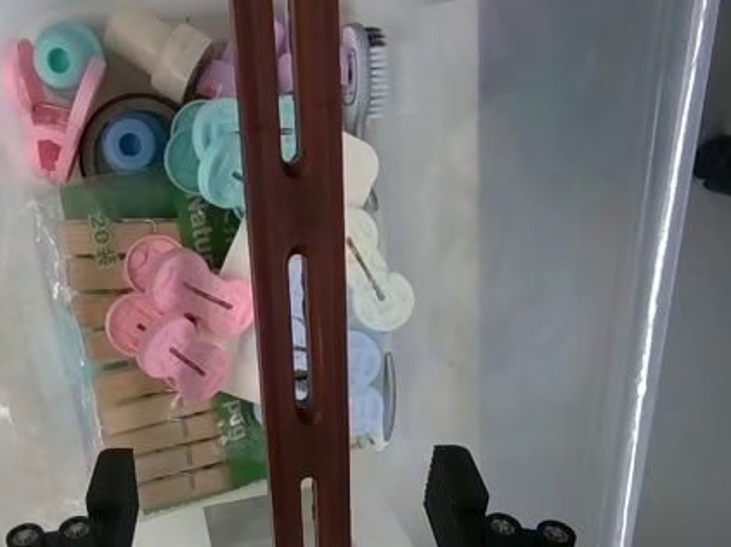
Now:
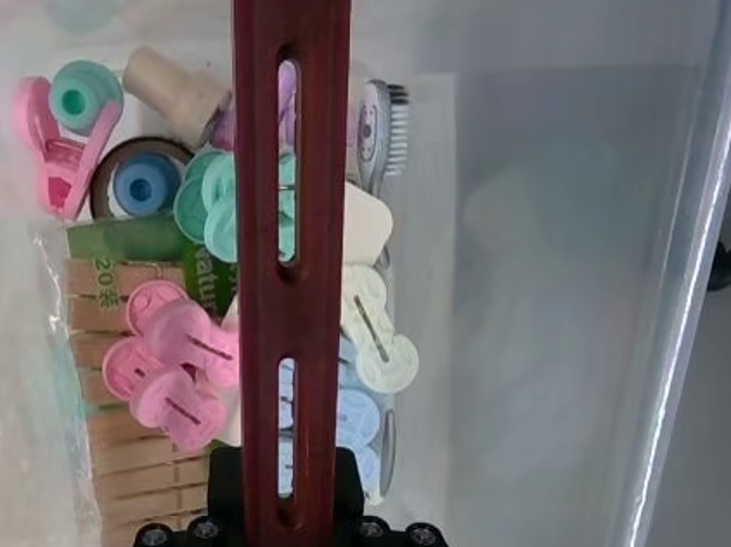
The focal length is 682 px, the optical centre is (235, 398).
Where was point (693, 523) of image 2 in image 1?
[722, 448]
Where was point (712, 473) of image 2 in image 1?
out of view
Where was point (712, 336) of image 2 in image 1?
out of view
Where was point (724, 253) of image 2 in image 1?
out of view
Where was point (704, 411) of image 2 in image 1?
out of view
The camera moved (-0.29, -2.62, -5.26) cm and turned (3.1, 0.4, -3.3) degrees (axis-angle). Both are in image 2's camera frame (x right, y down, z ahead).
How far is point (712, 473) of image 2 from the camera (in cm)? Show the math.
Match in image 1: out of view, so can't triangulate
Depth ~ 108.1 cm
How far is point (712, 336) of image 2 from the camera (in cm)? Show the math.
Match in image 1: out of view, so can't triangulate
Depth ~ 98.3 cm
